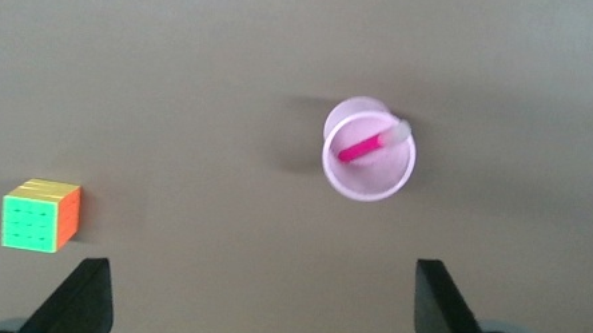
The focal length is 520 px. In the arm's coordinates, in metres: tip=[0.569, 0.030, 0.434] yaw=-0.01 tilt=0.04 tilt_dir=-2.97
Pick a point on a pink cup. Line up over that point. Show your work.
Pink cup: at (370, 178)
Going straight down, the gripper lands at: (302, 114)
Gap right in the picture ≈ 0.075 m
Gap up in the picture ≈ -0.066 m
Picture right, in the arm's axes = (cos(yaw), sin(yaw)) = (cos(-0.01), sin(-0.01)) = (1.000, -0.010)
Picture up, in the arm's axes = (-sin(yaw), cos(yaw)) = (0.010, 1.000)
Move = gap right * picture right + gap up * picture up = 0.075 * (1.000, -0.010) + (-0.066) * (0.010, 1.000) = (0.074, -0.067) m
New position = tip + move = (0.569, 0.030) + (0.074, -0.067) = (0.643, -0.037) m
Length of the move = sqrt(0.074^2 + (-0.067)^2) = 0.100 m
Lined up before moving (within 0.02 m)? 0.100 >= 0.02, so no
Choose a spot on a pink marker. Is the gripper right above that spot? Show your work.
Pink marker: at (397, 134)
Going straight down, the gripper lands at: (302, 114)
Gap right in the picture ≈ 0.094 m
Gap up in the picture ≈ -0.007 m
Picture right, in the arm's axes = (cos(yaw), sin(yaw)) = (cos(-0.01), sin(-0.01)) = (1.000, -0.010)
Picture up, in the arm's axes = (-sin(yaw), cos(yaw)) = (0.010, 1.000)
Move = gap right * picture right + gap up * picture up = 0.094 * (1.000, -0.010) + (-0.007) * (0.010, 1.000) = (0.094, -0.008) m
New position = tip + move = (0.569, 0.030) + (0.094, -0.008) = (0.663, 0.022) m
Length of the move = sqrt(0.094^2 + (-0.008)^2) = 0.094 m
Lined up (within 0.02 m)? 0.094 >= 0.02, so no
